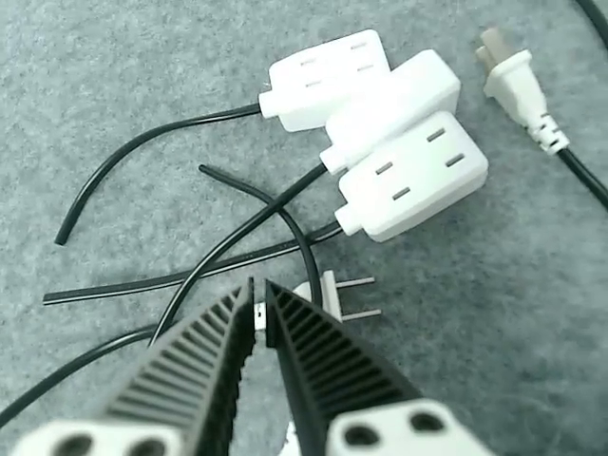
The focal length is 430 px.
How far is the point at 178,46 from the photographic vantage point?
190 mm

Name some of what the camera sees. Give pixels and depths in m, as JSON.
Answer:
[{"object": "two-prong plug", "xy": [331, 294], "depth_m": 0.138}]

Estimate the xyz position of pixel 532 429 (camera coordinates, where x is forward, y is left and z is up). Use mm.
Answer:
(126, -69, -60)

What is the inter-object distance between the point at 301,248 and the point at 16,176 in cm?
13.8

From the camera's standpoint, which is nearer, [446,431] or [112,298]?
[446,431]

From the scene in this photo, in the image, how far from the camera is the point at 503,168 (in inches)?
5.74

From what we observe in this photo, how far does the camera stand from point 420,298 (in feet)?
0.46

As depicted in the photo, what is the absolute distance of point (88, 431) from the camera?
70 millimetres

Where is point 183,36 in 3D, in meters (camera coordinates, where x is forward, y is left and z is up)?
(0.191, 0.049, 0.082)

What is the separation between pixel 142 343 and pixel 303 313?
7.9 centimetres

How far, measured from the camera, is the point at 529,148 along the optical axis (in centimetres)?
14.6

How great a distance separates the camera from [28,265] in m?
0.18

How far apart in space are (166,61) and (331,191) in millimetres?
96

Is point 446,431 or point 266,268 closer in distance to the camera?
point 446,431

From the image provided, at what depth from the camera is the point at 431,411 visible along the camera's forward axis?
7.5 centimetres

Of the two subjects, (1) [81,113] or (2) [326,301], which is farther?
(1) [81,113]

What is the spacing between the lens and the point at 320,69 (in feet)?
0.51

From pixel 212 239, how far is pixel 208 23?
0.321ft
